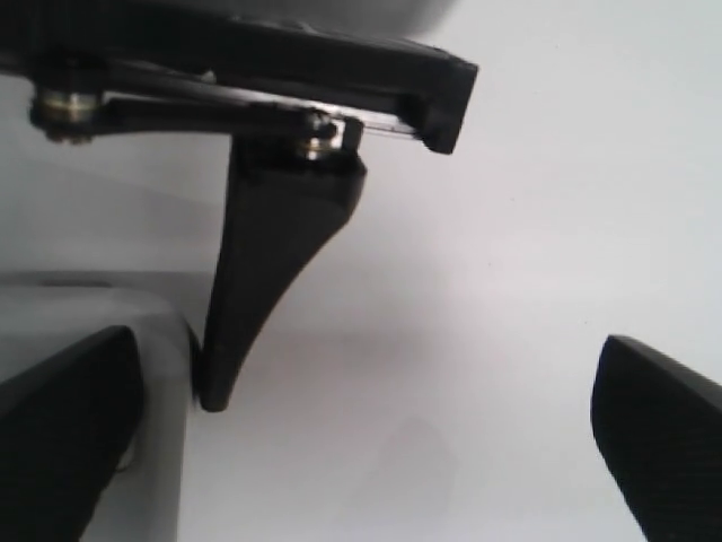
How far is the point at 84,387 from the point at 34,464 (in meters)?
0.016

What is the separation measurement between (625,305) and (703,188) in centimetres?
5.4

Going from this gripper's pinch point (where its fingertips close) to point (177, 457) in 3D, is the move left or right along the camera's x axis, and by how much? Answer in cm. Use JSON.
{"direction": "left", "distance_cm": 3.8}

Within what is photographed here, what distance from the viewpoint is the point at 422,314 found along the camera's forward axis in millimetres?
158

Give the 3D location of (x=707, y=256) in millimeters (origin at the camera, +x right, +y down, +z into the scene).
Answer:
(111, 3, 179)

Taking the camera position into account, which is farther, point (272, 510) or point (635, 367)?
point (272, 510)

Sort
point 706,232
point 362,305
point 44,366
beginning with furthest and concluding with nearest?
point 706,232 → point 362,305 → point 44,366

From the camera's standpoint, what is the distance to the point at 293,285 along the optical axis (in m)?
0.154

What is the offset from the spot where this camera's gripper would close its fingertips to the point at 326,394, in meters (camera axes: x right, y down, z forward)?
(-0.010, 0.005, 0.026)

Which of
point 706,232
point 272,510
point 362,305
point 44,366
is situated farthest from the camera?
point 706,232

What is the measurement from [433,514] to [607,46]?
6.56 inches

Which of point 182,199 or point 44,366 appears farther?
point 182,199

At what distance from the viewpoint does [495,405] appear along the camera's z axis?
153 mm

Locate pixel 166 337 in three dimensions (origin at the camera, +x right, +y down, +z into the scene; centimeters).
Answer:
(-4.1, 1.9, 11.7)

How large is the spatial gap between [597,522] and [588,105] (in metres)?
0.129

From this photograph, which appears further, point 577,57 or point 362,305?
point 577,57

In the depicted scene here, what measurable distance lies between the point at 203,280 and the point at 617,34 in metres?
0.172

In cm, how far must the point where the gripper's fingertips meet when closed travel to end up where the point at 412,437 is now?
3.3

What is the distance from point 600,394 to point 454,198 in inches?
2.89

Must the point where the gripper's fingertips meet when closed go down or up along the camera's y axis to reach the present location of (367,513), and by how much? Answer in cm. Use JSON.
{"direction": "down", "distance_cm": 3.2}

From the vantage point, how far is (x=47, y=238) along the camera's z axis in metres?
0.125

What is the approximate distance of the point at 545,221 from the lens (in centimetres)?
17.4

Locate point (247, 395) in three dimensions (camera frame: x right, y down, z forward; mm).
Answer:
(-29, 38, 143)

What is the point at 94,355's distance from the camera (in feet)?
0.340

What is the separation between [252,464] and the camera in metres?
0.138

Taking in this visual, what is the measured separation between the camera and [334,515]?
0.450ft

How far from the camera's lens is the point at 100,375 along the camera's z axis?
0.345ft
